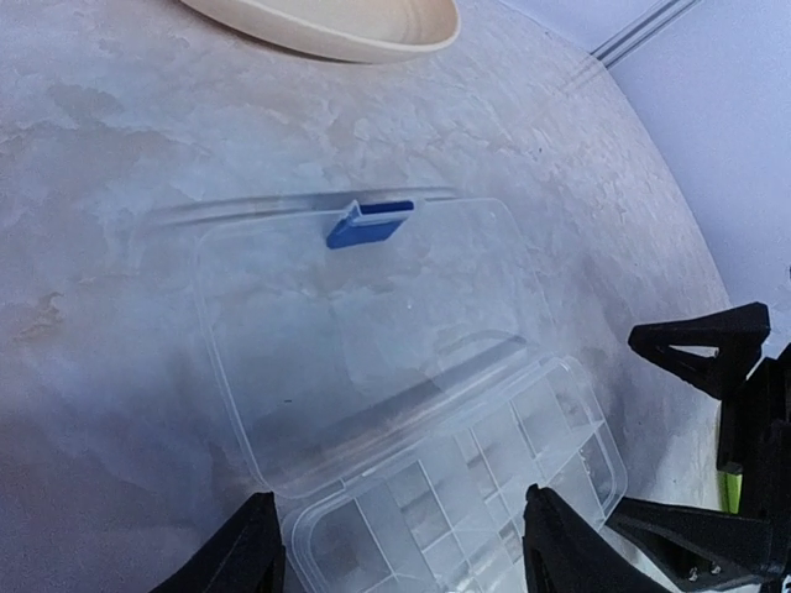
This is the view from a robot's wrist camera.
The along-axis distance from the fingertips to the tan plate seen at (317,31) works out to 10.5cm.
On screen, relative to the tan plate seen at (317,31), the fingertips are lower.
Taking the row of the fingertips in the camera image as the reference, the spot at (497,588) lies below it.
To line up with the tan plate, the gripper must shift left.
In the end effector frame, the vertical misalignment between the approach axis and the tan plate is 11.4cm up.
